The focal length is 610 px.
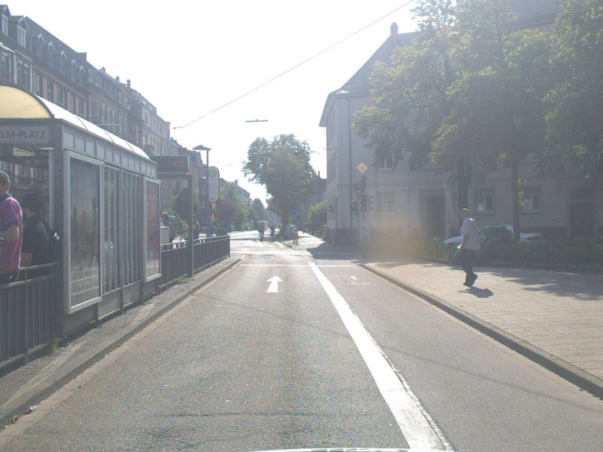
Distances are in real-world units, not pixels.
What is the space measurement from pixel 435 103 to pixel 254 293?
70.4 ft

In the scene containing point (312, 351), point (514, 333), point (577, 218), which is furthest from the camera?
point (577, 218)

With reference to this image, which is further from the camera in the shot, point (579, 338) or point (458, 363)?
point (579, 338)

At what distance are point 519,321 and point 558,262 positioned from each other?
843cm

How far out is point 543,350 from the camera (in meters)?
7.14

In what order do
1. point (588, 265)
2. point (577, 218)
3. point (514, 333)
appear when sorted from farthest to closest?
1. point (577, 218)
2. point (588, 265)
3. point (514, 333)

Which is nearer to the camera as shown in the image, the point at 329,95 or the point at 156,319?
the point at 156,319

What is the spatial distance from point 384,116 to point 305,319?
93.1ft

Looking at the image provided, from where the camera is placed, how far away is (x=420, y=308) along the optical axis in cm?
1127

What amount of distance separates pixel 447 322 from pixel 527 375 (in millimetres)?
3532

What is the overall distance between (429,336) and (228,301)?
5.26m

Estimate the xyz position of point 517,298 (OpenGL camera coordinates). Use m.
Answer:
(4.09, -1.31, -11.39)

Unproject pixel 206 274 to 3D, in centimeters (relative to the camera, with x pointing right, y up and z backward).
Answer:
(-286, -139, -1850)

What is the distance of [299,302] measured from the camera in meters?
12.2

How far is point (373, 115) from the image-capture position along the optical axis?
36.7 m

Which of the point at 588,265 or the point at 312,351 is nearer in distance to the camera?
the point at 312,351

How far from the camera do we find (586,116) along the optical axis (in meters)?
14.6

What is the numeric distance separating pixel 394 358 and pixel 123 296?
478 centimetres

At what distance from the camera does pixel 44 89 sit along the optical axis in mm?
57815

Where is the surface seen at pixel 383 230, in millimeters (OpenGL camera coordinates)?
(5716, -317, -42493)

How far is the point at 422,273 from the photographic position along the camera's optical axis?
1791 cm

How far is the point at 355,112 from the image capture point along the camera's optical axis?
4316cm

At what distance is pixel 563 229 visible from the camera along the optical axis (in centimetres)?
3639
